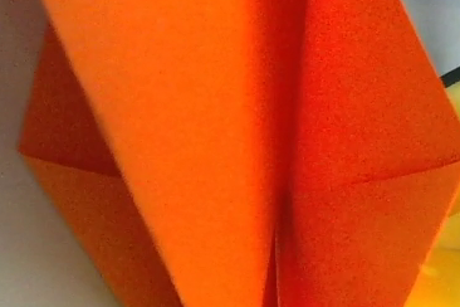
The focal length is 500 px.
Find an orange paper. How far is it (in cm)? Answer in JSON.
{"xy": [277, 146], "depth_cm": 7.4}
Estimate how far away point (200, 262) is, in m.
0.067
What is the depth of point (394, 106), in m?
0.068
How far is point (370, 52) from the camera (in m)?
0.066
